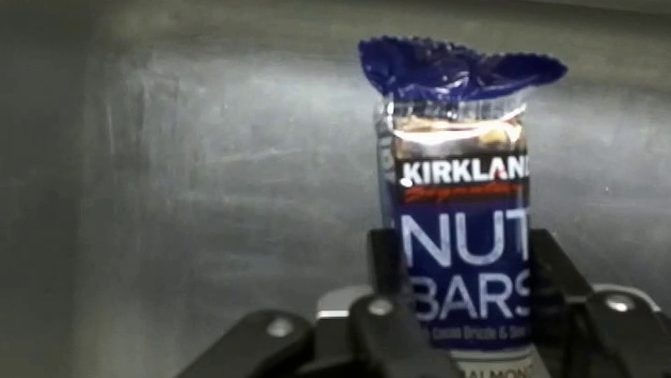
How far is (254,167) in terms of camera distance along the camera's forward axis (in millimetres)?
329

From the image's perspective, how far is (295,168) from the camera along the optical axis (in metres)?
0.327

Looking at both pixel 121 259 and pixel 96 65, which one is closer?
pixel 96 65

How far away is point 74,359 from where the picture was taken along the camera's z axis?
338 mm

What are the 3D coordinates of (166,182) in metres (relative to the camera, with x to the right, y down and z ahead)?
(-0.082, -0.003, 0.333)

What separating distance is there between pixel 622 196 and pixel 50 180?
25.4 cm

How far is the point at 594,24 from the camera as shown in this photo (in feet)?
0.975

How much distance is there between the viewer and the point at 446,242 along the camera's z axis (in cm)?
15.4

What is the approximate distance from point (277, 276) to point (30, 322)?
0.113 m

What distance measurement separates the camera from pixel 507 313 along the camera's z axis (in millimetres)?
153

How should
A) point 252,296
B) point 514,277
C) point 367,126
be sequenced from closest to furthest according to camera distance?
point 514,277 < point 367,126 < point 252,296

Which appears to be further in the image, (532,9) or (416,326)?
(532,9)

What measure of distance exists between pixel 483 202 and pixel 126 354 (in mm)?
256

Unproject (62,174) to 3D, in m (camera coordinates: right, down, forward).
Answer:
(-0.119, -0.006, 0.299)

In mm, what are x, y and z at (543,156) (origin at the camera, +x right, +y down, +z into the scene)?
(96, -15, 316)

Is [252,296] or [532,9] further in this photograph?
[252,296]

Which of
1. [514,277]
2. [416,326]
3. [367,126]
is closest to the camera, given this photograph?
[416,326]

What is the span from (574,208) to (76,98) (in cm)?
23.1

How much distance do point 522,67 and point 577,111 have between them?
16.8 cm

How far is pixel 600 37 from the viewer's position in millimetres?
300

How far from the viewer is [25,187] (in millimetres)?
271

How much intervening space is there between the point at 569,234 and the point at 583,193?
20 millimetres

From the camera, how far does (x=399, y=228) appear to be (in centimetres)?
15.5
